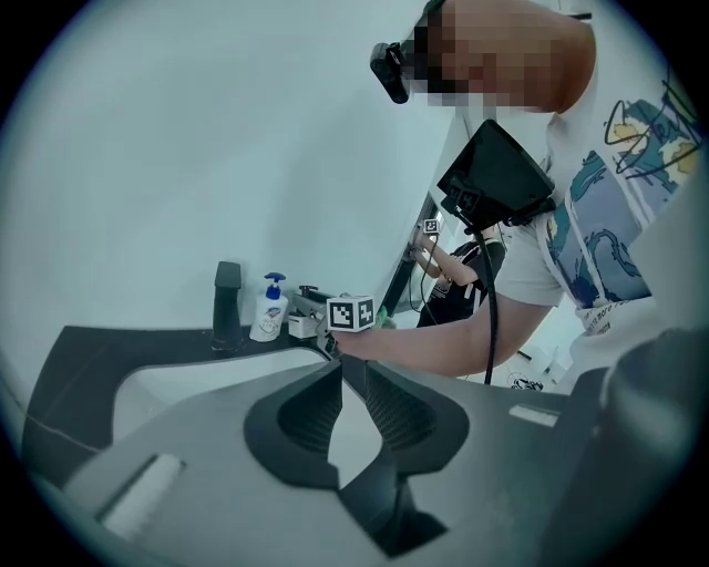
In camera coordinates, the spot at (340, 266) has a depth of 54.8 centimeters.
With the spot at (350, 402) set to zero depth, the spot at (347, 162) sits at 8.1 centimeters.
The spot at (255, 142) and the spot at (283, 323) differ in depth, and the closer of them is the spot at (255, 142).
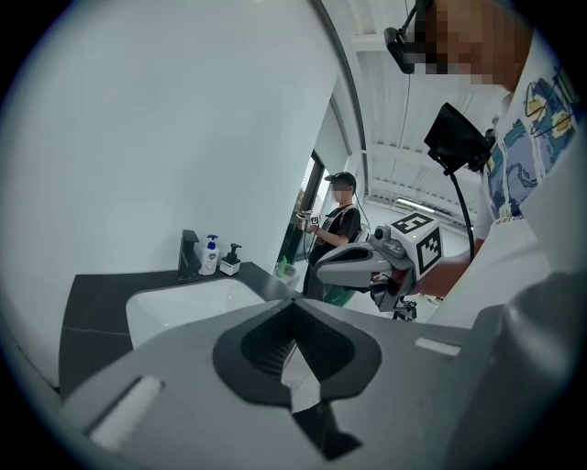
In camera coordinates, the spot at (269, 221) has a depth of 83.0 centimeters.
With the spot at (220, 307) set to zero depth, the spot at (385, 191) sits at 311.1 centimeters.
The spot at (212, 140) and the spot at (261, 128) differ in depth, and the closer of them is the spot at (212, 140).
